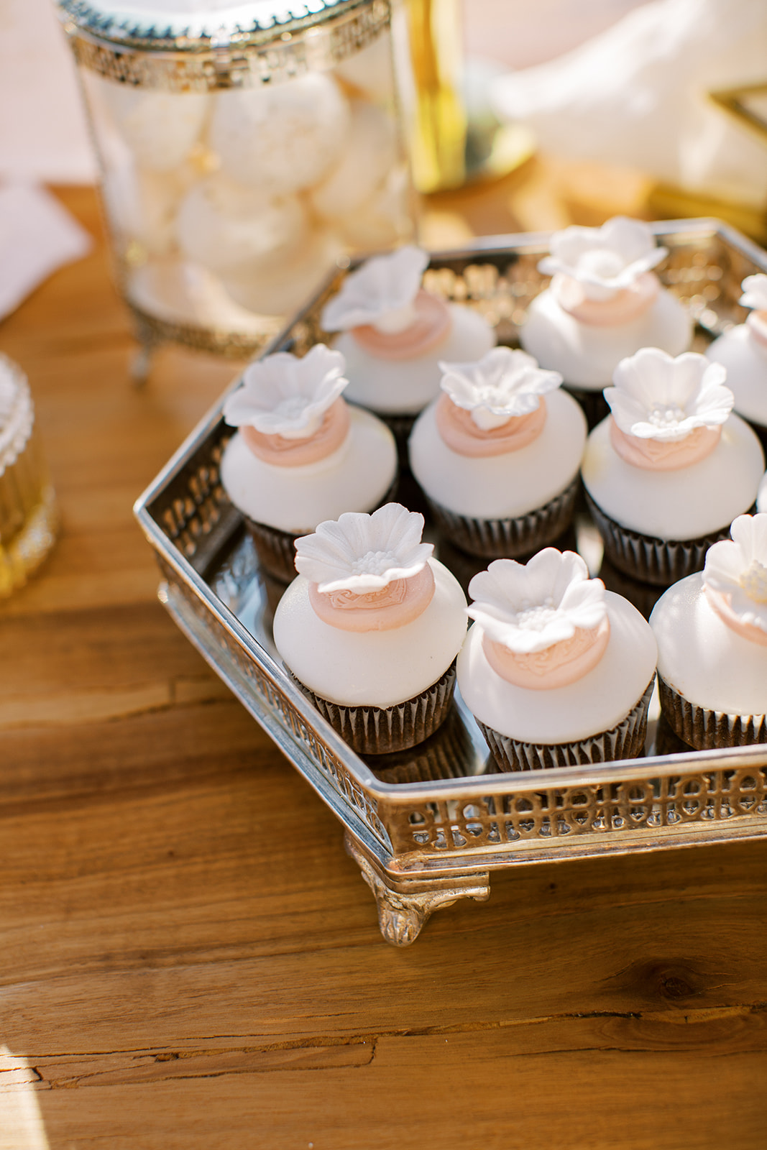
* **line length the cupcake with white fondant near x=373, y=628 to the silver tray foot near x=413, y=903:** 9.9 cm.
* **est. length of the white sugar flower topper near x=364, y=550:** 4.7 cm.
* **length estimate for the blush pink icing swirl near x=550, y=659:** 3.8 cm.
